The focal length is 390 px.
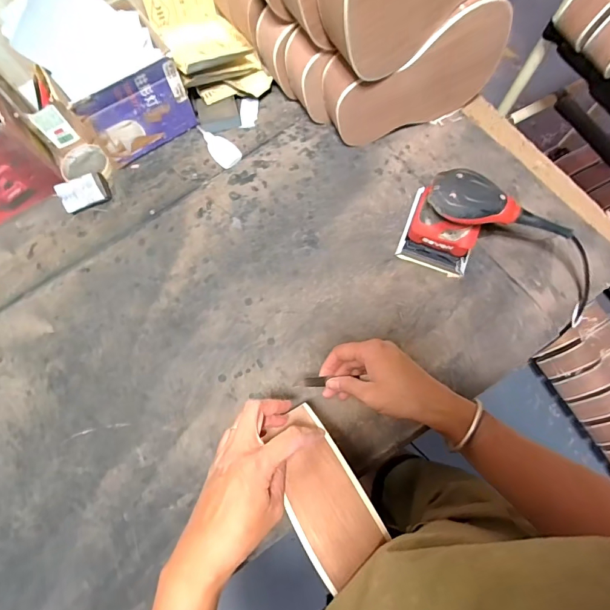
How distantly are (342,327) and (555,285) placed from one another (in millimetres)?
337

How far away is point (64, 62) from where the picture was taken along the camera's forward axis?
1.891 feet

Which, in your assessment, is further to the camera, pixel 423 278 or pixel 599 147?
pixel 599 147

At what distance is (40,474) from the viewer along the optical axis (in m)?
0.543

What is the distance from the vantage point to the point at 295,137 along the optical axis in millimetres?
685

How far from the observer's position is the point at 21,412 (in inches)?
22.31

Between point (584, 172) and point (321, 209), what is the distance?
1.148m

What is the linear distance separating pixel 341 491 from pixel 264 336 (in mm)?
286

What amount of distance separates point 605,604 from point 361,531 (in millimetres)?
194

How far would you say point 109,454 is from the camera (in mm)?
551

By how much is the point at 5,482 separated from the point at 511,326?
76.7cm

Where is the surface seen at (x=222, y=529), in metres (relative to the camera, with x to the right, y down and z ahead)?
(-0.068, 0.186, 0.318)

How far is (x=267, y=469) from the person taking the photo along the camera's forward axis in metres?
0.339

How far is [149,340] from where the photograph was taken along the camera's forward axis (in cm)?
59.6

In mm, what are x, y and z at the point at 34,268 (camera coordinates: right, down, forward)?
(-444, -59, 633)

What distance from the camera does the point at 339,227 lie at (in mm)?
641

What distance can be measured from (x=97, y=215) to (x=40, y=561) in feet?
1.684

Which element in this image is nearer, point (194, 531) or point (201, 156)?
point (194, 531)

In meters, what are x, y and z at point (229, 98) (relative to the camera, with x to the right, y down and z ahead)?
(-0.134, -0.365, 0.682)

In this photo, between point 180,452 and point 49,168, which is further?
point 49,168

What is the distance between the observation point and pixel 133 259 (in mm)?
631

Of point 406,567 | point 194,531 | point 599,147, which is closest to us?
point 406,567

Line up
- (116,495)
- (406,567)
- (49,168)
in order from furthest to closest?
(49,168) > (116,495) > (406,567)
